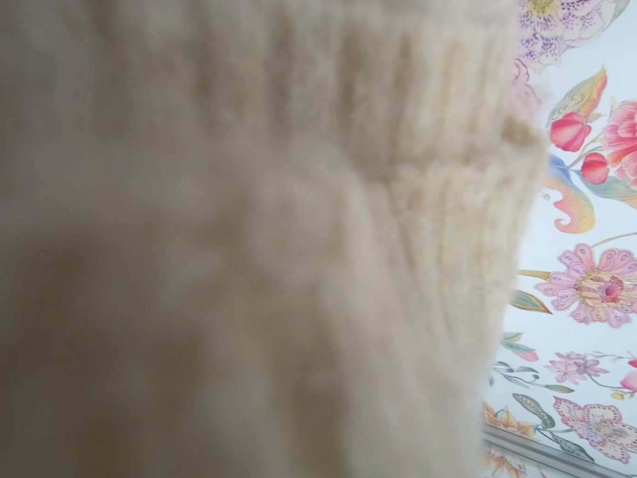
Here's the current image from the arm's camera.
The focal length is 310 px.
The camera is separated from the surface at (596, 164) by 319 millimetres.
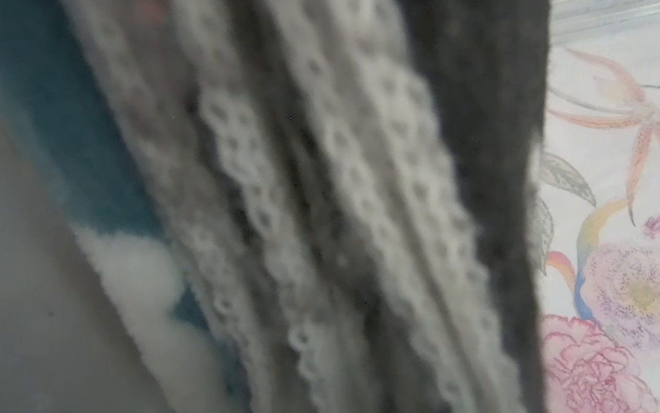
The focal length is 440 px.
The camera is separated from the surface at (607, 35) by 540 millimetres.
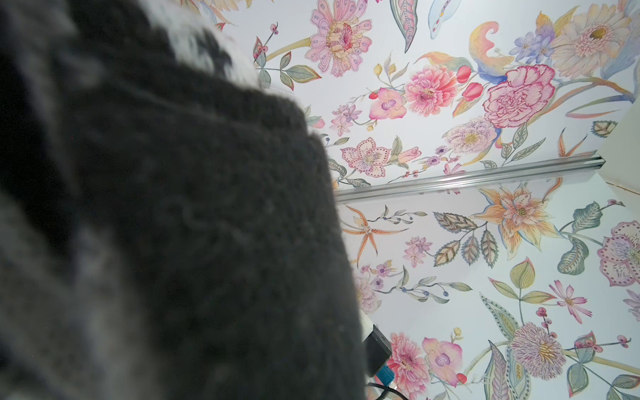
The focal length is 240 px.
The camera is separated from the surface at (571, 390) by 501 millimetres.
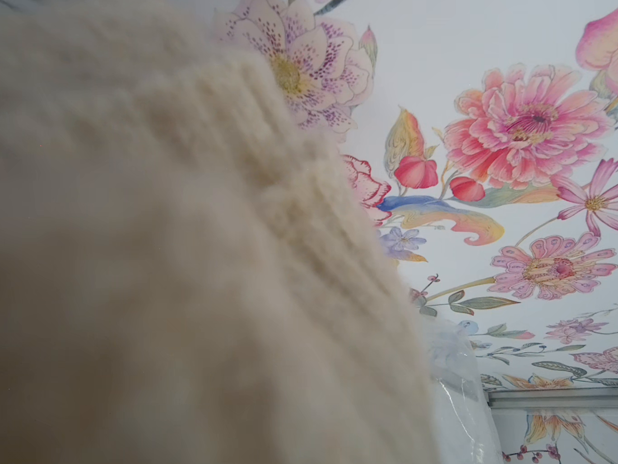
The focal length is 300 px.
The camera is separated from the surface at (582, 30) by 157 millimetres.
